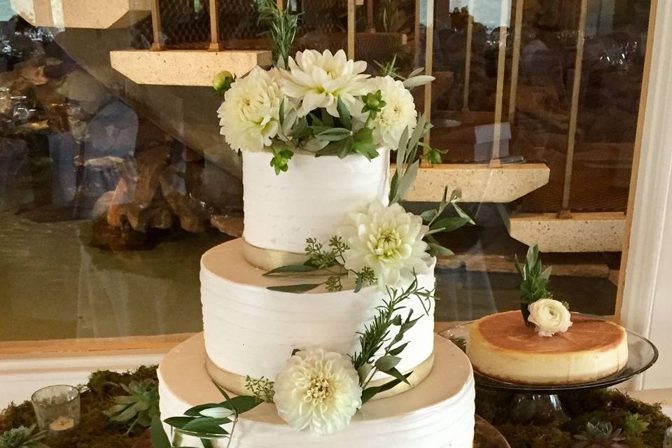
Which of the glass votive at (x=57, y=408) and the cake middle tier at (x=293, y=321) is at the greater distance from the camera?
The glass votive sits farther back.
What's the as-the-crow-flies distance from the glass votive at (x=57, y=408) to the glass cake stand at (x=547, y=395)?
About 0.67 metres, straight-line.
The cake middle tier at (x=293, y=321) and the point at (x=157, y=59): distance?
It's about 0.67 metres.
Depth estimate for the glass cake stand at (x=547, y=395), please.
1.37 metres.
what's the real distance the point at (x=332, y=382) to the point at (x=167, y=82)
Roughly 0.73 metres.
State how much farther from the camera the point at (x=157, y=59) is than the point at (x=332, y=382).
Approximately 0.55 metres.
